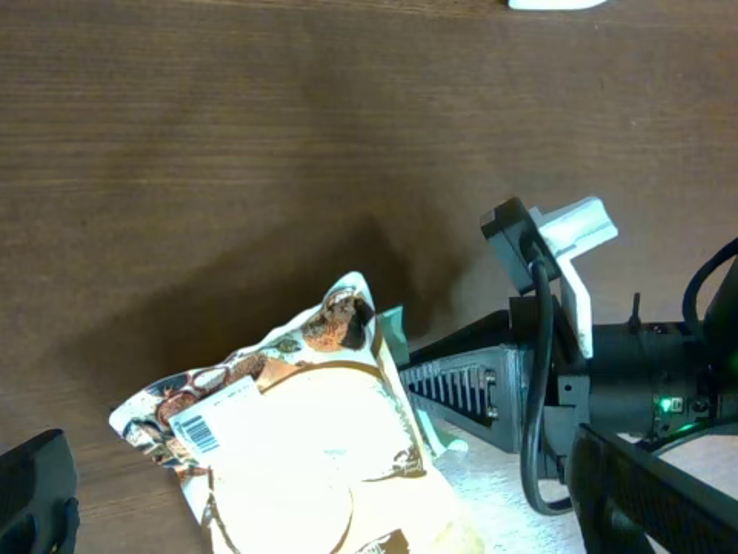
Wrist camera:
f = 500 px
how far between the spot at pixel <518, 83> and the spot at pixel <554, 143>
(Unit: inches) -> 2.0 in
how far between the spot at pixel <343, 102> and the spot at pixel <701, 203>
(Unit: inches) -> 12.9 in
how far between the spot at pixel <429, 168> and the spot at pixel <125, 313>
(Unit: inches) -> 8.5 in
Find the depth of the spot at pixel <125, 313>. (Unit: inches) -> 10.8 in
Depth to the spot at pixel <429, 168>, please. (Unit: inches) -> 13.6 in
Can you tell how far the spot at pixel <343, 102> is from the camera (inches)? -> 12.5 in
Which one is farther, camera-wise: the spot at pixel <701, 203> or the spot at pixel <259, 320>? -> The spot at pixel <701, 203>
